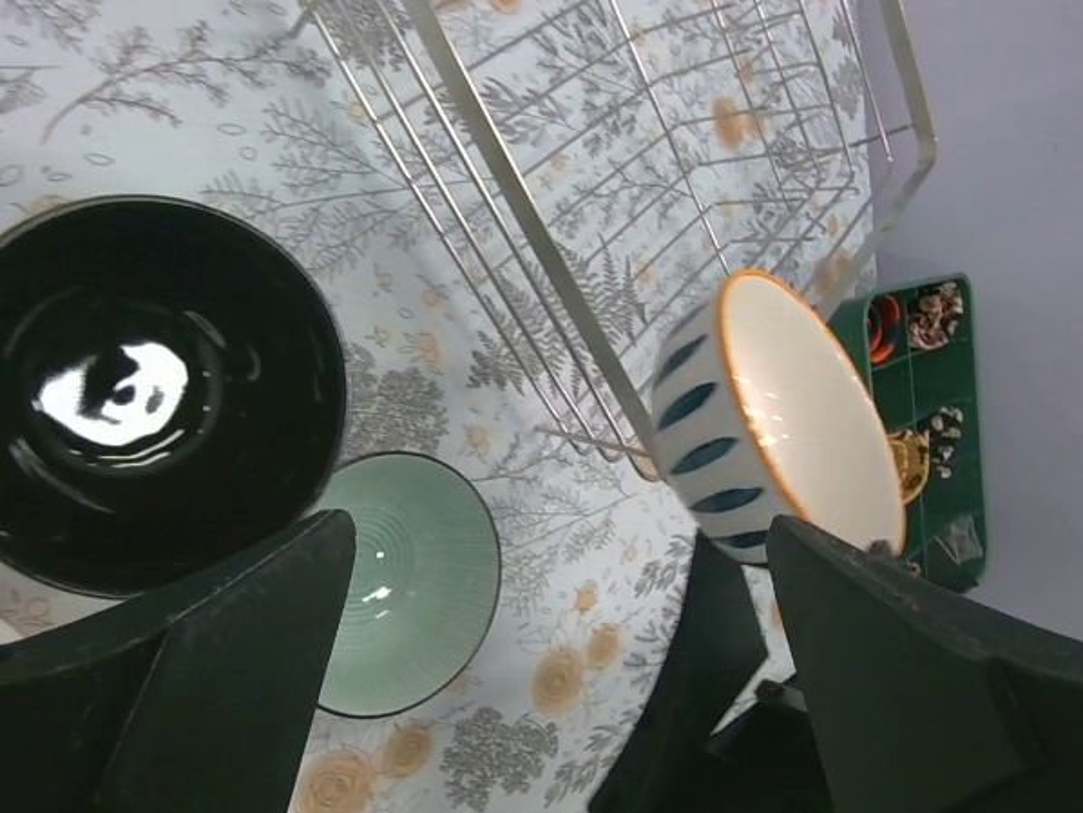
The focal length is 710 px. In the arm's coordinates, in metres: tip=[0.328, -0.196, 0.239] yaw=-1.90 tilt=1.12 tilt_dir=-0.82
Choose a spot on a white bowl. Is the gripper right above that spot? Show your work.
White bowl: at (754, 343)
Where the gripper would land: (214, 497)
Gap right in the picture ≈ 0.111 m
Gap up in the picture ≈ 0.056 m
Picture right, in the arm's axes = (cos(yaw), sin(yaw)) = (cos(-1.90), sin(-1.90)) = (-0.323, -0.946)
Picture up, in the arm's axes = (-sin(yaw), cos(yaw)) = (0.946, -0.323)
Move = gap right * picture right + gap up * picture up = 0.111 * (-0.323, -0.946) + 0.056 * (0.946, -0.323) = (0.017, -0.123) m
New position = tip + move = (0.328, -0.196) + (0.017, -0.123) = (0.345, -0.319) m
Distance to move = sqrt(0.017^2 + (-0.123)^2) = 0.124 m
Lined up (within 0.02 m)? 0.124 >= 0.02, so no
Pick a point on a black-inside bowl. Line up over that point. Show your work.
Black-inside bowl: at (174, 379)
Where the gripper would land: (214, 497)
Gap right in the picture ≈ -0.034 m
Gap up in the picture ≈ 0.042 m
Picture right, in the arm's axes = (cos(yaw), sin(yaw)) = (cos(-1.90), sin(-1.90)) = (-0.323, -0.946)
Picture up, in the arm's axes = (-sin(yaw), cos(yaw)) = (0.946, -0.323)
Move = gap right * picture right + gap up * picture up = -0.034 * (-0.323, -0.946) + 0.042 * (0.946, -0.323) = (0.051, 0.019) m
New position = tip + move = (0.328, -0.196) + (0.051, 0.019) = (0.379, -0.177) m
Distance to move = sqrt(0.051^2 + 0.019^2) = 0.054 m
Already lined up (within 0.02 m)? 0.054 >= 0.02, so no
